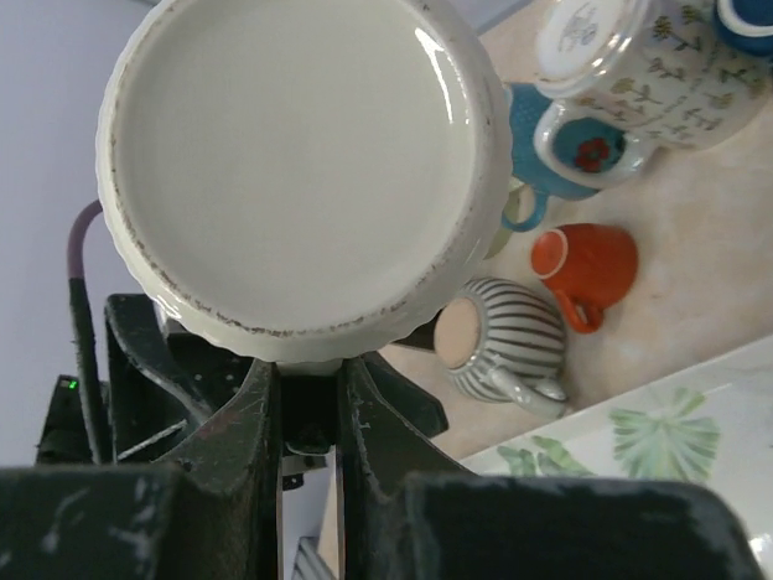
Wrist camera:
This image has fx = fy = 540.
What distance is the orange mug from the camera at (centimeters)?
It's roughly 37.4 centimeters from the lens.

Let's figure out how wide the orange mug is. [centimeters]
Around 6.9 centimeters, I'd say.

